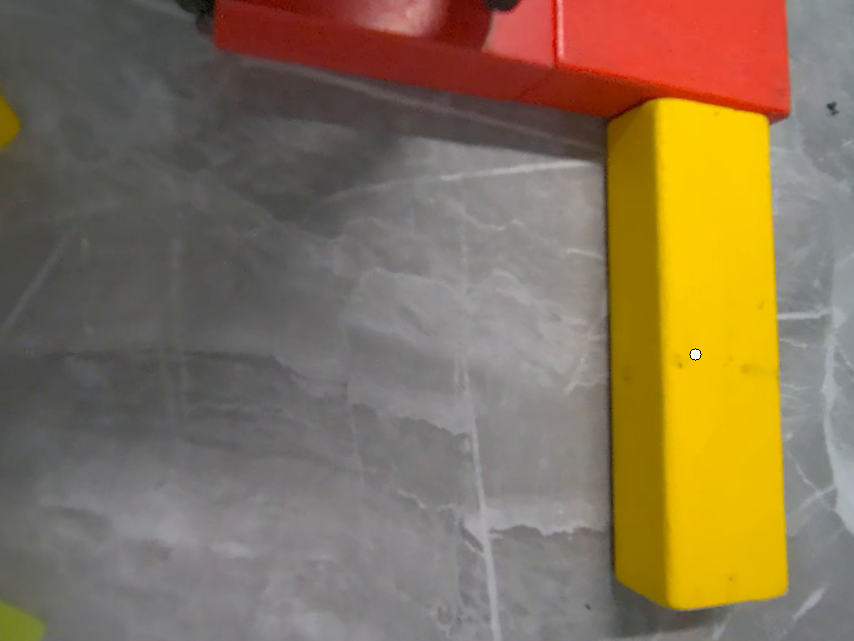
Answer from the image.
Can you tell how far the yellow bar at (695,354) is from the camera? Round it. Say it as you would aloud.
four inches
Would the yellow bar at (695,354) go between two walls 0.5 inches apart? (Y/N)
N
